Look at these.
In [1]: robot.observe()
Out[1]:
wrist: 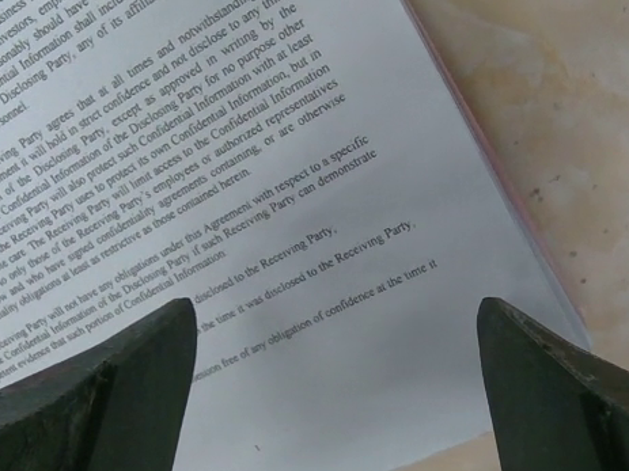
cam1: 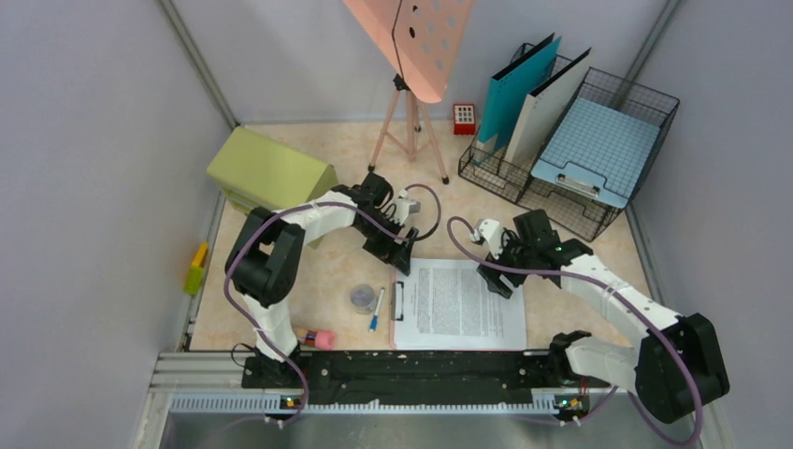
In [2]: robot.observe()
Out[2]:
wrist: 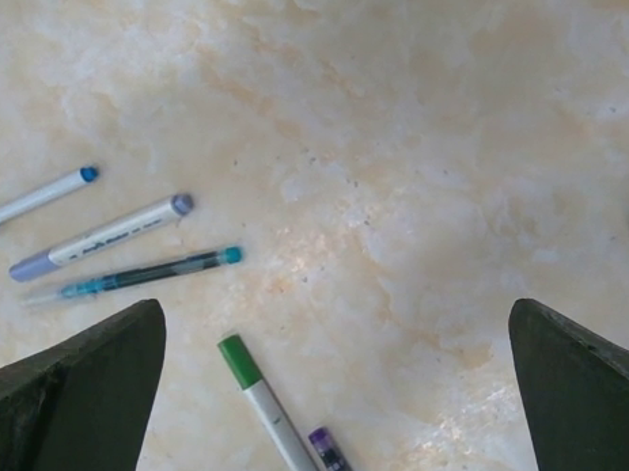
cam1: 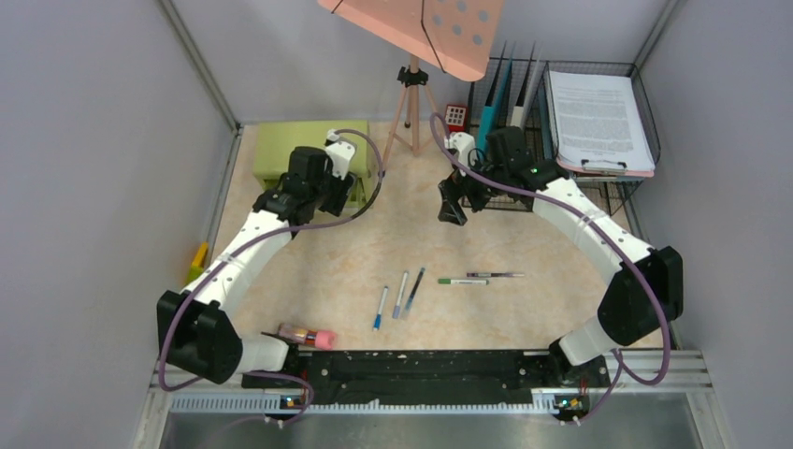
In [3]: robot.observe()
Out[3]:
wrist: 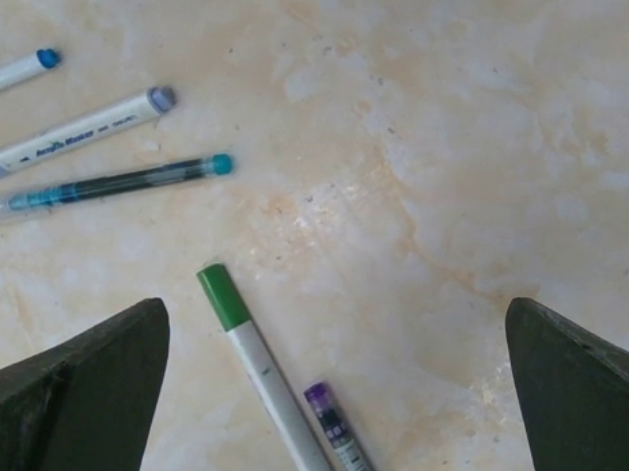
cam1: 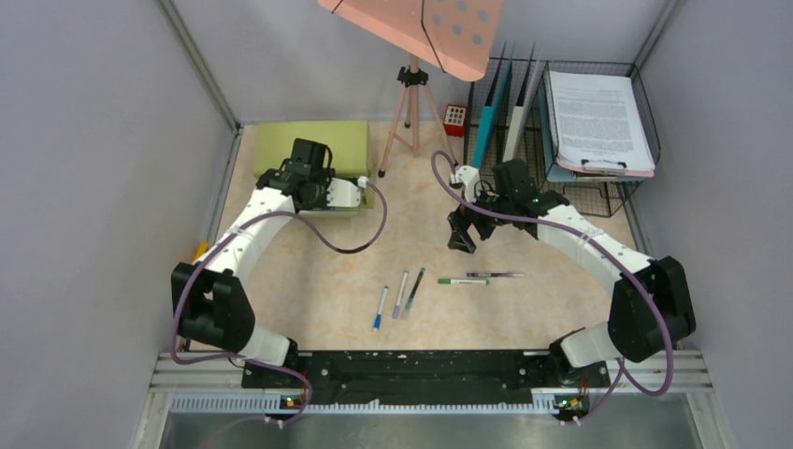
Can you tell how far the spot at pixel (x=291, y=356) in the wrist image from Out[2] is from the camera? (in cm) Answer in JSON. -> {"result_cm": 34}
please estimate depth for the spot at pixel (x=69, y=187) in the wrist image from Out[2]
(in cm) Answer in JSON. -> {"result_cm": 36}
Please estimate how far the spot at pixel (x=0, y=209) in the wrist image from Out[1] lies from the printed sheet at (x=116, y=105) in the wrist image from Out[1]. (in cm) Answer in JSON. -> {"result_cm": 5}
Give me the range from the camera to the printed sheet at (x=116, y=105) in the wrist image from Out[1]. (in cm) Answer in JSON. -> {"result_cm": 18}
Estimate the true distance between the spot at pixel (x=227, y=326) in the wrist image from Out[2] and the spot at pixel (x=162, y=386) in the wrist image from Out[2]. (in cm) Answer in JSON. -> {"result_cm": 6}
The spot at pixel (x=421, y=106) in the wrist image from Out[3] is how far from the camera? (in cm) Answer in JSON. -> {"result_cm": 25}
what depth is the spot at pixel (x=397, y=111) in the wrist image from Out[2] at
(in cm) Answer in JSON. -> {"result_cm": 32}
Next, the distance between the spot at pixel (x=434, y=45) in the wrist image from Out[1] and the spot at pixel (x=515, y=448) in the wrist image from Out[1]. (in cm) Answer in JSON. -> {"result_cm": 11}
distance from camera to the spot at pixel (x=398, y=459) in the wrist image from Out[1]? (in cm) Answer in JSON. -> {"result_cm": 21}
